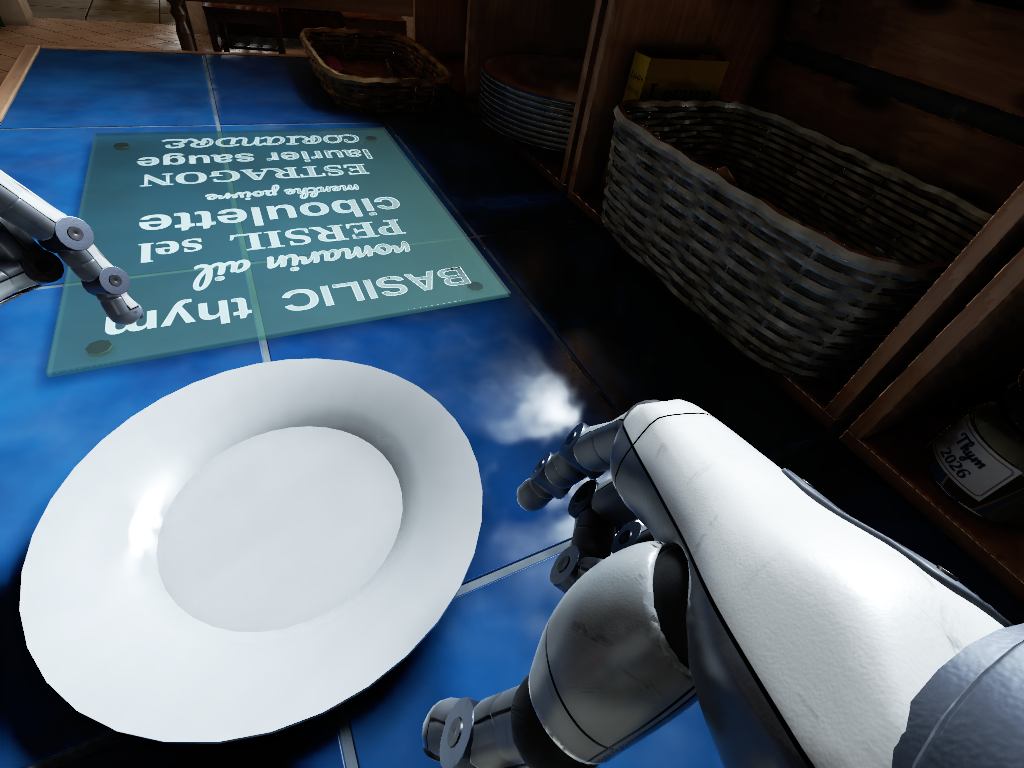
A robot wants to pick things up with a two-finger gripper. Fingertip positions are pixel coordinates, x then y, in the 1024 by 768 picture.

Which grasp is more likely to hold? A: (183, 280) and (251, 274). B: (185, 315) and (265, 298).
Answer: A

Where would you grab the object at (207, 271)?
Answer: [[178, 288], [255, 274]]

